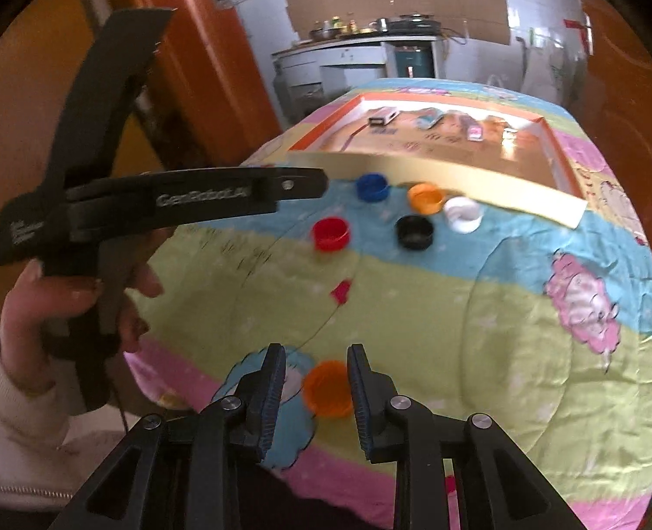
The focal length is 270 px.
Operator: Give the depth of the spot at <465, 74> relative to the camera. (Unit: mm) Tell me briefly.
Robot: Along the camera's viewing axis, the spot at <465, 74> is 1408 millimetres out.
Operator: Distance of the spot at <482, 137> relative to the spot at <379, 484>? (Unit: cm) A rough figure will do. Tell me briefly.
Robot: The spot at <379, 484> and the spot at <482, 137> sit about 35 centimetres from each other.
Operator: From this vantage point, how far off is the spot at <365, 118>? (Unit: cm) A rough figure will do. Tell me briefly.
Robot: The spot at <365, 118> is at a depth of 38 centimetres.
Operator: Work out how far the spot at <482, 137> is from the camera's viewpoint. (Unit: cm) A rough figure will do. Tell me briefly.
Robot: Measured from the camera, the spot at <482, 137> is 26 centimetres away.
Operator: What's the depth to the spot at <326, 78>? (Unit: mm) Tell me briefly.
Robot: In this image, the depth of the spot at <326, 78> is roughly 1659 millimetres.
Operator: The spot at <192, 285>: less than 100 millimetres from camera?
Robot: No
